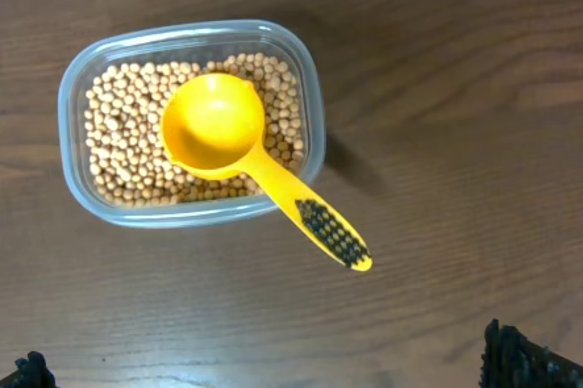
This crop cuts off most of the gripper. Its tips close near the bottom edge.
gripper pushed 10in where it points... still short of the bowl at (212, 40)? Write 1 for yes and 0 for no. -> 0
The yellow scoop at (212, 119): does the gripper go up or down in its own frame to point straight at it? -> up
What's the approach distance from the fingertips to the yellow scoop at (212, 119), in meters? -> 0.200m
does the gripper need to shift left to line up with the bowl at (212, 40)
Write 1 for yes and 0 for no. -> 1
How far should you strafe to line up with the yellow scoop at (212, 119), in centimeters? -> left by 2.7cm
